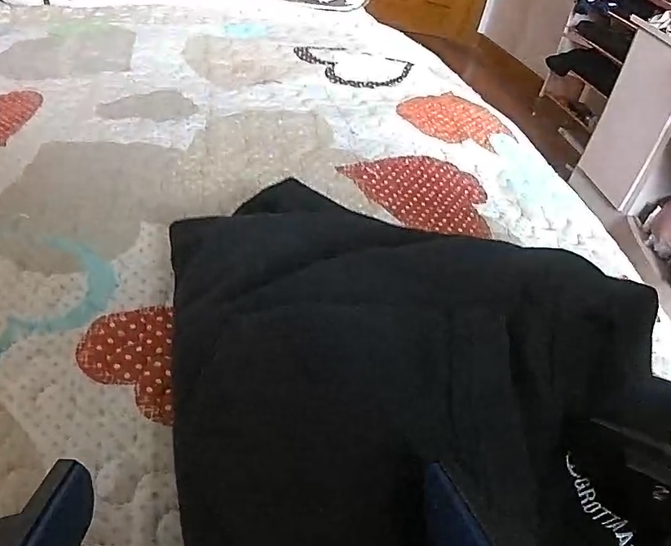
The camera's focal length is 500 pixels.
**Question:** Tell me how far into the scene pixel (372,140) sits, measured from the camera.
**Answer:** 32.4 centimeters

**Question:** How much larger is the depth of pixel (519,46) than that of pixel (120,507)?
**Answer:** 248.5 centimeters

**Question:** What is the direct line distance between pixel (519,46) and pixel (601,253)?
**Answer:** 280.0 centimeters

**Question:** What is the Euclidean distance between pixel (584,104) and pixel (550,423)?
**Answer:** 234.0 centimeters

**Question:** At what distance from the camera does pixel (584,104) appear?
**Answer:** 203.4 centimeters

